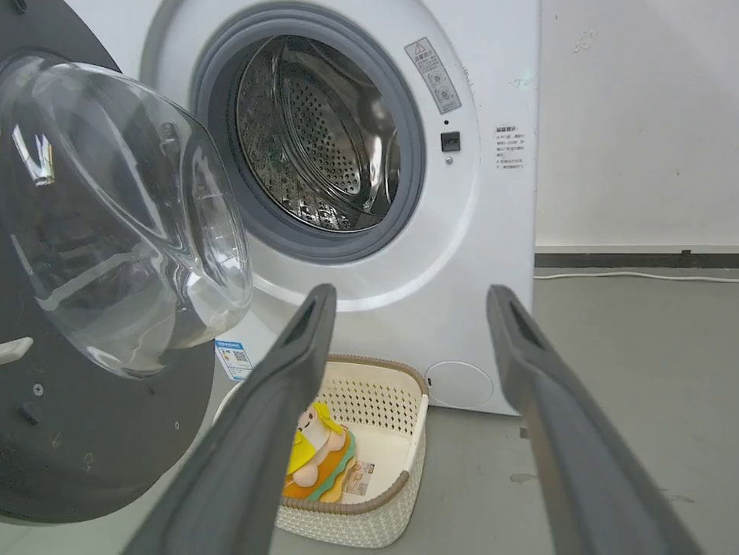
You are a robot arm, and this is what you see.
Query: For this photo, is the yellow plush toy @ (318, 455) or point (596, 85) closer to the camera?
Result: The nearer one is the yellow plush toy @ (318, 455).
